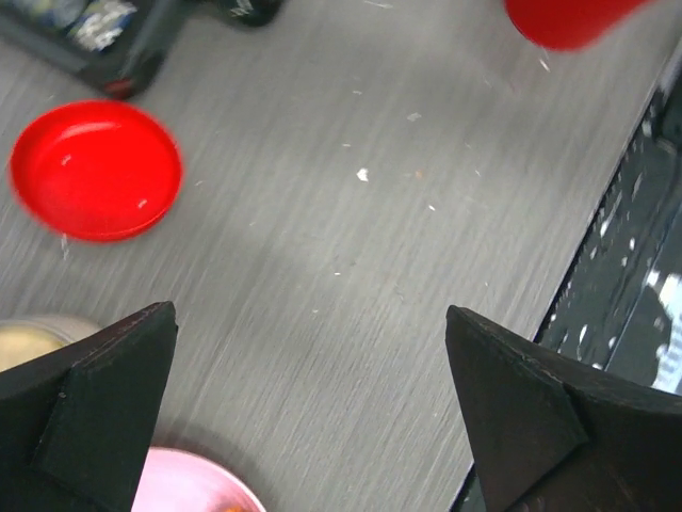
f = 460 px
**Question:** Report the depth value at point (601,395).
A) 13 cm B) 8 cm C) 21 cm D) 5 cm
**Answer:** B

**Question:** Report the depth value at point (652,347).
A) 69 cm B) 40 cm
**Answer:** B

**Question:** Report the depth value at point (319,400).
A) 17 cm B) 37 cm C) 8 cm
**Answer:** B

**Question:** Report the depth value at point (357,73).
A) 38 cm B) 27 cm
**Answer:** A

